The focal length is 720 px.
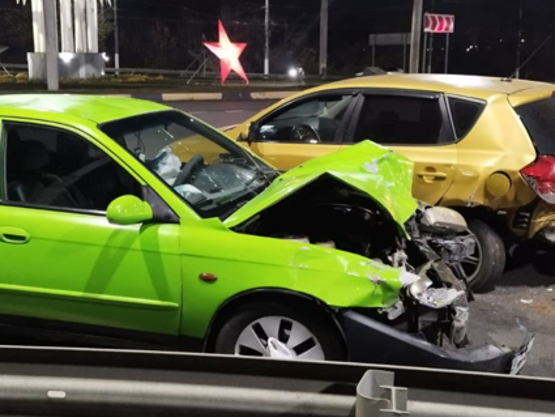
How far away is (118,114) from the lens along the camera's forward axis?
3.76m

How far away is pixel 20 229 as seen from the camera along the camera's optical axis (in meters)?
3.33

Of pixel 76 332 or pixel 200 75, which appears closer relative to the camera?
pixel 76 332

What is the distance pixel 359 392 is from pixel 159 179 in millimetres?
1770

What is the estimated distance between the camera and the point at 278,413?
217 cm

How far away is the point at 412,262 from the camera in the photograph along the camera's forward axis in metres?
3.65

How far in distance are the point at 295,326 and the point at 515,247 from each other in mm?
3473

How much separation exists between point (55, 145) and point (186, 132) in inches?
32.5

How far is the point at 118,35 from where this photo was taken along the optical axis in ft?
136

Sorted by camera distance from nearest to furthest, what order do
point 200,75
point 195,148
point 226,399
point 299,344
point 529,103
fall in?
point 226,399 → point 299,344 → point 195,148 → point 529,103 → point 200,75

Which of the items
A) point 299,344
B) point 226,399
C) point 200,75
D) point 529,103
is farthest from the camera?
point 200,75

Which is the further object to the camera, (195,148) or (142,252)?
(195,148)

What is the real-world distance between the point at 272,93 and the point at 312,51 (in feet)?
57.9

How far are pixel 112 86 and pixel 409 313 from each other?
23.7m

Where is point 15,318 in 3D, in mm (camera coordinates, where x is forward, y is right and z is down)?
(3434, -1272, 531)

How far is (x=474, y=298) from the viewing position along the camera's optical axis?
15.8ft

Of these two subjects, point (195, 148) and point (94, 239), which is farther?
point (195, 148)

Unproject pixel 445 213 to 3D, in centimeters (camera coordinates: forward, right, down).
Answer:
(427, 98, 3)

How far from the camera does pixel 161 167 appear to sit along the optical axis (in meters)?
3.56

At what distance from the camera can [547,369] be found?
3841mm

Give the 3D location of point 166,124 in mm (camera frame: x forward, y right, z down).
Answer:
(4021, -630, -474)

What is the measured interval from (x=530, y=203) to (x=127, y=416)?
3.26 m

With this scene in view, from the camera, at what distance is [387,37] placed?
22931mm
